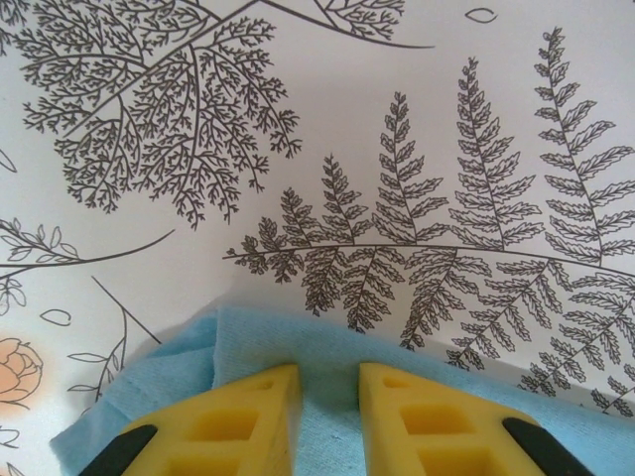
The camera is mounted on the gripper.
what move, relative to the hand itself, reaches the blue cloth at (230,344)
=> 0.022 m left, 0.011 m up and 0.000 m back in the gripper frame.
